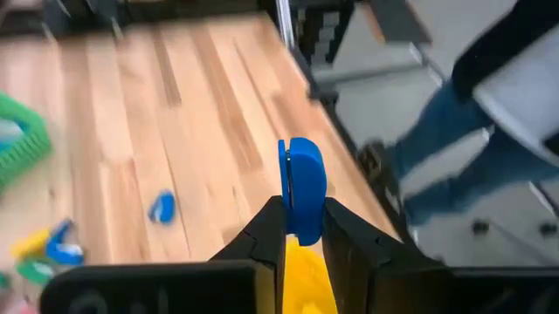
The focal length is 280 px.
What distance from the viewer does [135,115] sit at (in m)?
0.44

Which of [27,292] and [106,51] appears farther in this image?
[106,51]

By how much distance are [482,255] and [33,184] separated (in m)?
1.64

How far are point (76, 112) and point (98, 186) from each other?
140 millimetres

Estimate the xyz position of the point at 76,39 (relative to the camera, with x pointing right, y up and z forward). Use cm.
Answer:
(-37.1, 21.8, 50.6)

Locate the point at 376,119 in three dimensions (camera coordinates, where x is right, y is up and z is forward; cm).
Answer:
(56.4, 23.5, 166.8)

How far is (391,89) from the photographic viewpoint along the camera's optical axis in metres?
1.83

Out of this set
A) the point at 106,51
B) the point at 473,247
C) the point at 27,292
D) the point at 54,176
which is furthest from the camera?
the point at 473,247

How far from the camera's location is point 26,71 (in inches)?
17.88

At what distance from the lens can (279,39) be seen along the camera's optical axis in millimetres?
595

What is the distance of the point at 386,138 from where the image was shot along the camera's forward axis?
1.60m

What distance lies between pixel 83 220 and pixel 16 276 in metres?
0.08

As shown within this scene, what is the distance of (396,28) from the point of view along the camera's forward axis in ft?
7.26

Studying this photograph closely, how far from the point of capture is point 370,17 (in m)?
2.23

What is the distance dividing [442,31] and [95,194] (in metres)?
2.71

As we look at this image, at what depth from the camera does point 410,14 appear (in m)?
2.36

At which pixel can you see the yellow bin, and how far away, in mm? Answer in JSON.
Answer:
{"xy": [302, 281], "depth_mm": 350}

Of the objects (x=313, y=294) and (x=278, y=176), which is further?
(x=278, y=176)
